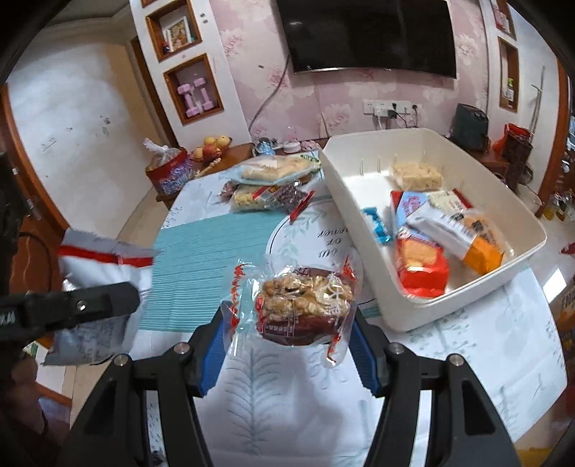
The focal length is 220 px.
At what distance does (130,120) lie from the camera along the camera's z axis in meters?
1.71

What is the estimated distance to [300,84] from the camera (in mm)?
1024

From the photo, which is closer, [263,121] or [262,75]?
[262,75]

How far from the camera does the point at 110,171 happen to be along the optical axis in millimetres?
1541

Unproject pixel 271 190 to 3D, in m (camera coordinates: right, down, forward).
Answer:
(-0.029, -0.097, 0.366)

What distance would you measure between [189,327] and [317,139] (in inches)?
53.10

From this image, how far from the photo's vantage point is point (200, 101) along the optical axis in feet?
3.42

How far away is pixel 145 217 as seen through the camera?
191.2 cm

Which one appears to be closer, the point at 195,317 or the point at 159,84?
the point at 195,317

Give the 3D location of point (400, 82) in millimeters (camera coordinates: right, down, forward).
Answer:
(694, -1022, 937)

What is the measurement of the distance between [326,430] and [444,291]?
0.19 metres

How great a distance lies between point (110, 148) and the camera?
4.923 ft

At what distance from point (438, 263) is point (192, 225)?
413 mm

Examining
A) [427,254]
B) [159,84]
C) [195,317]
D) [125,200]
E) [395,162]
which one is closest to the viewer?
[427,254]

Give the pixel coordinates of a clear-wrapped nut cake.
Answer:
(305, 302)

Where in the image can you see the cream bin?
[359,222]

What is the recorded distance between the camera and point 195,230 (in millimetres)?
394

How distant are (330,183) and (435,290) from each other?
21.5 centimetres

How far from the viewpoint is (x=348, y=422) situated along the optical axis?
0.494 feet
